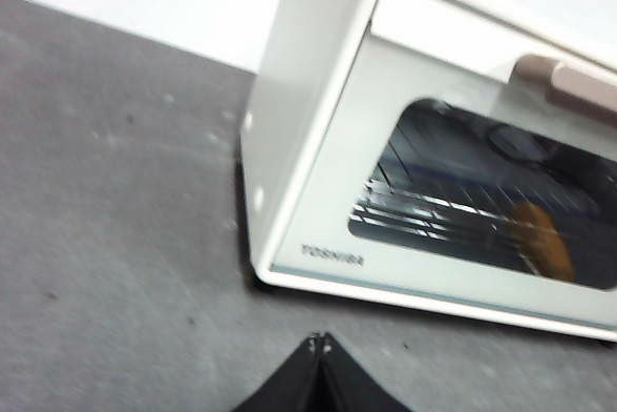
alignment move for the brown handle (mm)? Leave out the unit. Use signs: + is right and up.
[118, 64]
Depth estimate for the brown handle, please. I need it in mm. Leave out the unit.
223
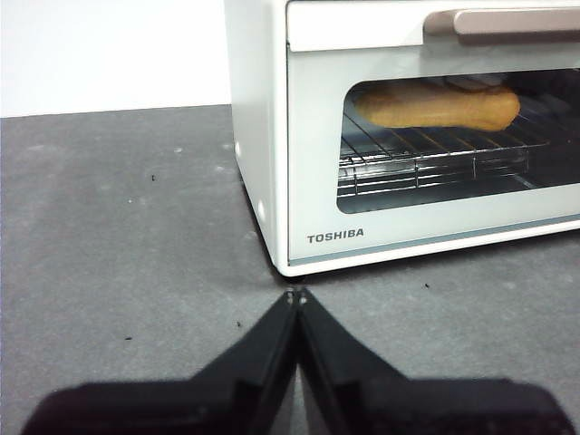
alignment move for the oven handle (mm)? Leave out the unit. Count right and up as positive.
[120, 91]
Depth estimate for the oven handle, please. I need it in mm. Leave out the unit.
221
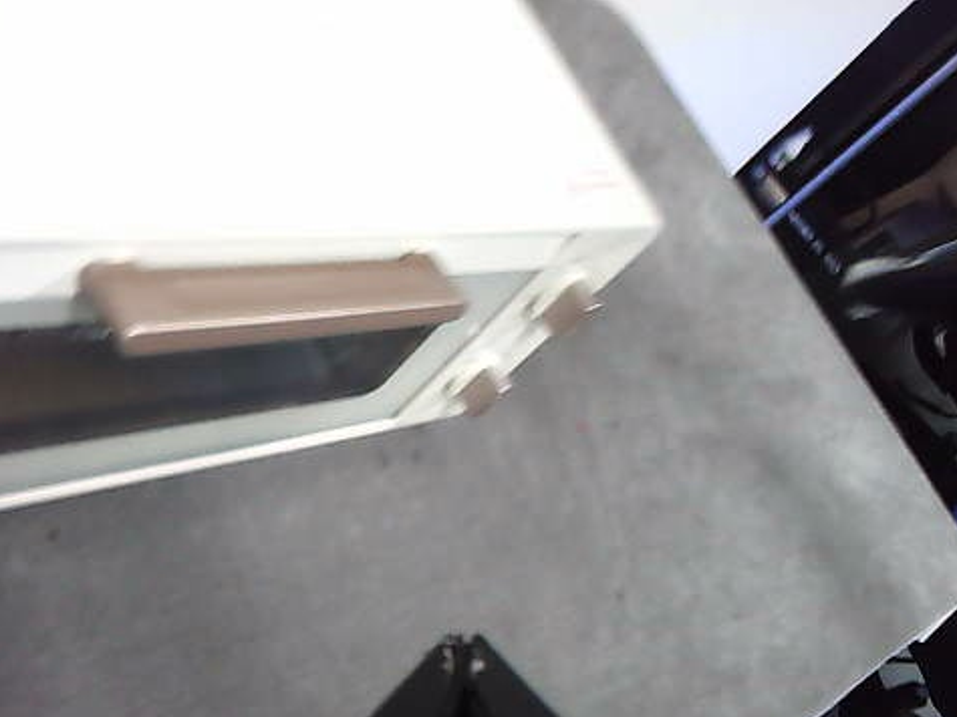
alignment move for the brown handle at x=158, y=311 (mm)? Leave out the unit. Positive means right and up.
[-85, 27]
Depth estimate for the brown handle, please. I need it in mm. Leave out the unit.
253
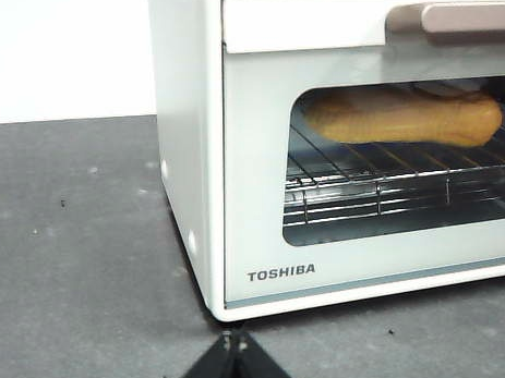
alignment move for the oven handle (mm)? Leave out the unit. Use signs: + is right and up.
[107, 87]
Depth estimate for the oven handle, please. I need it in mm. Leave out the unit.
221
